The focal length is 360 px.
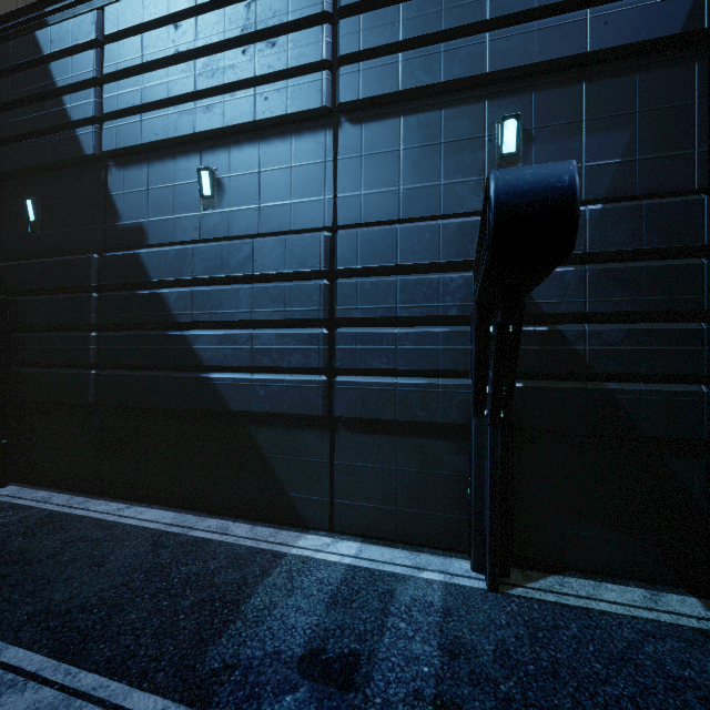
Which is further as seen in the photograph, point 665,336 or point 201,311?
point 201,311

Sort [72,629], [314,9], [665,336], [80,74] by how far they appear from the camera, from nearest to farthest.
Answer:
1. [72,629]
2. [665,336]
3. [314,9]
4. [80,74]

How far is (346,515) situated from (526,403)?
3.92m

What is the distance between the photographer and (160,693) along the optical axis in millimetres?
3631

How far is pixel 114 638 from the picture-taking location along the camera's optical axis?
4.34 meters

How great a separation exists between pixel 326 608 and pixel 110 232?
9383mm

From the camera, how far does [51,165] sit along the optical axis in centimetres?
909

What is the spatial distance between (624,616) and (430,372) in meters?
4.24

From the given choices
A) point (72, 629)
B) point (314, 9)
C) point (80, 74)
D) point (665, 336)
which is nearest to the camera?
point (72, 629)

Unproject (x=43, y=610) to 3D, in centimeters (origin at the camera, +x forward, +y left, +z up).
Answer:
(480, 420, -346)

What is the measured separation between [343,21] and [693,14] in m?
5.63

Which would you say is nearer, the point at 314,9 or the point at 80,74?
the point at 314,9

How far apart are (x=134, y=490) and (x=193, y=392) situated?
3.03 meters

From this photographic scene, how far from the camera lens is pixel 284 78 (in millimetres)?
7293

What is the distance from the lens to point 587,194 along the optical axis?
228 inches

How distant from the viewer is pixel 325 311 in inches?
271

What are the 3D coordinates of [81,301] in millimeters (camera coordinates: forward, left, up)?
(8648, 6662, 1311)

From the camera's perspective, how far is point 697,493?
5336 millimetres

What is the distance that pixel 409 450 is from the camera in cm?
656

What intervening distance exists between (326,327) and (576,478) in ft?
16.6

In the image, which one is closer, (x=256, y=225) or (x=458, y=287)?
(x=458, y=287)

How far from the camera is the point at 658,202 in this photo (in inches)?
210

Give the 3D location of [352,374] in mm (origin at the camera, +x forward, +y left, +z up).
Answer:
(6898, 54, -377)
